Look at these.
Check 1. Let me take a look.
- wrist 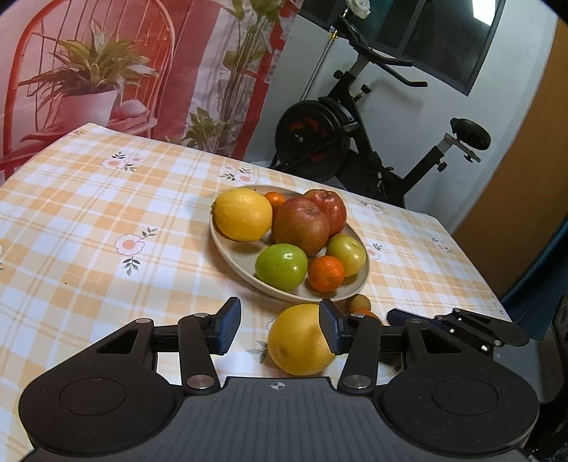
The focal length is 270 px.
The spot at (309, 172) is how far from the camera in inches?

~57.3 inches.

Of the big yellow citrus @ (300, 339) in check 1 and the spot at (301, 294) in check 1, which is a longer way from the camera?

The spot at (301, 294) in check 1.

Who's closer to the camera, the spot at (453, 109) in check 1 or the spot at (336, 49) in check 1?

The spot at (453, 109) in check 1.

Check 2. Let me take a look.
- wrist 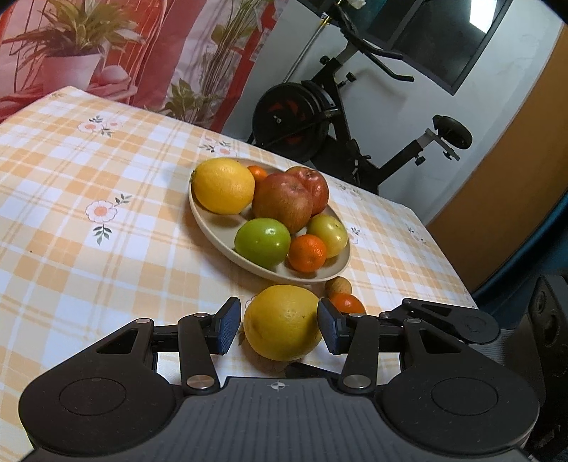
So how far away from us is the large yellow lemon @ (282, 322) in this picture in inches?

~5.8 inches.

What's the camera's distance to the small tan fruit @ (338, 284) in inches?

~10.0 inches.

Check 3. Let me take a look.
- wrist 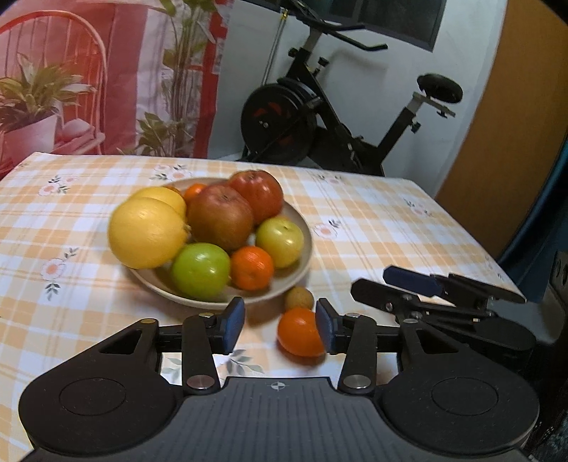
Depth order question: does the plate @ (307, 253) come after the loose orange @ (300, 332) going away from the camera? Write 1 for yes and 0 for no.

1

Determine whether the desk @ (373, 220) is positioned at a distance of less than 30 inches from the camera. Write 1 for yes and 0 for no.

1

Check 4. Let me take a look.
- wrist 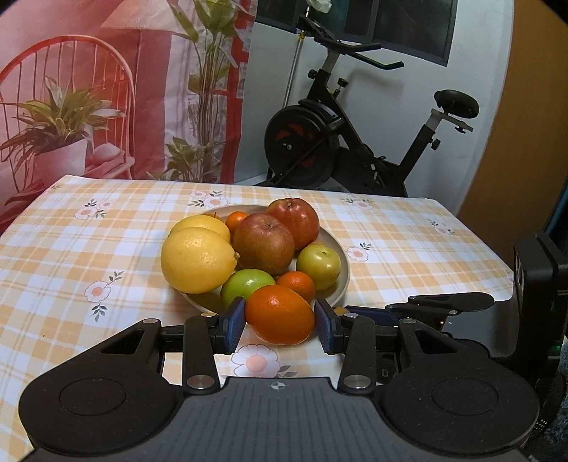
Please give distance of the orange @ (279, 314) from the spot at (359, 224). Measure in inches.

~12.4 inches.

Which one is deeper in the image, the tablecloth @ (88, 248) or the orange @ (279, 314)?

The tablecloth.

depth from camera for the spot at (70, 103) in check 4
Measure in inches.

~14.9 inches.

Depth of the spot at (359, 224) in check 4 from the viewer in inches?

~16.4 inches.

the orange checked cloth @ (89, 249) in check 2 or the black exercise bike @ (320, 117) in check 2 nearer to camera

The orange checked cloth.

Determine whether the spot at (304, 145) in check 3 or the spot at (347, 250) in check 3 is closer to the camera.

The spot at (347, 250) in check 3.

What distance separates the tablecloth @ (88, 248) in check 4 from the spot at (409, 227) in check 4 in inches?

~19.9 inches.

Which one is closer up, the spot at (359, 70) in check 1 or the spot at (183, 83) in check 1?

The spot at (183, 83) in check 1.

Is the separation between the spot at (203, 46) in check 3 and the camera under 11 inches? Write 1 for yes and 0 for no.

0

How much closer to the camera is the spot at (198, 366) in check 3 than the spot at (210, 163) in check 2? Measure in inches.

6.9 inches.

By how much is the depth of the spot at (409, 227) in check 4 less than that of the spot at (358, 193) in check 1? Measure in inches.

34.9 inches.

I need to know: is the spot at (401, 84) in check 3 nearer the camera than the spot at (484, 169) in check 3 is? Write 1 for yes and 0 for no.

0

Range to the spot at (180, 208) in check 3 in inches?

~9.4 inches.

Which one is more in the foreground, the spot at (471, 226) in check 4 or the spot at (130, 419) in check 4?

The spot at (130, 419) in check 4.

